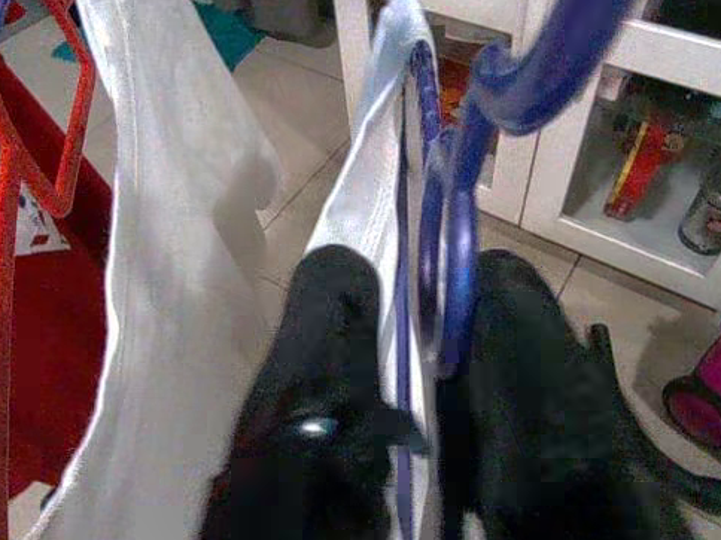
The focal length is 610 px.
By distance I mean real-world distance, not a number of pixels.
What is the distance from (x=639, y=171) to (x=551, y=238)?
0.186 meters

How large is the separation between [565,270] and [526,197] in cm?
16.1

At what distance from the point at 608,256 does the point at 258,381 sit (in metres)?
1.017

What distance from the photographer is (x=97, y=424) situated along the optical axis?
190mm

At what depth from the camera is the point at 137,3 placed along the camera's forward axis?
0.267 meters

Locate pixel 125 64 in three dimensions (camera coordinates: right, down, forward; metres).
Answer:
(-0.102, -0.089, 0.259)

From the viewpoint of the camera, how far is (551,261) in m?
1.066

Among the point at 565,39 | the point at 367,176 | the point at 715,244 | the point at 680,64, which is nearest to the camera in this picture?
the point at 565,39

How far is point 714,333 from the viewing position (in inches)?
38.03

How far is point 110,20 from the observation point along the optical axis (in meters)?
0.255

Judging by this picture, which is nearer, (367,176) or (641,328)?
(367,176)

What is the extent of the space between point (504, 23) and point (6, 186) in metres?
0.733

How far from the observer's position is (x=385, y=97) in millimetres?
156

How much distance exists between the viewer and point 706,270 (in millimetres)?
915

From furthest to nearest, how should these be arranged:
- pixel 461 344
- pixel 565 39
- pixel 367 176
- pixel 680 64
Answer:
pixel 680 64 > pixel 367 176 > pixel 461 344 > pixel 565 39

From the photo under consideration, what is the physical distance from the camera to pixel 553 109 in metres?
0.058

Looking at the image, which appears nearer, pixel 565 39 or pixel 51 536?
pixel 565 39

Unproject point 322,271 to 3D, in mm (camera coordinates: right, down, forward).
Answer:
(-5, 0, 82)

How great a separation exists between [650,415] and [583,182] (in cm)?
39.1

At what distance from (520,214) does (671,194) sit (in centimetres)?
25.0

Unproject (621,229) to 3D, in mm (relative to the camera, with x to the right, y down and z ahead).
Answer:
(427, -66, 975)

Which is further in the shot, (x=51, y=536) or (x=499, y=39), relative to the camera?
(x=499, y=39)

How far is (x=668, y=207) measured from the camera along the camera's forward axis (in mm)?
988
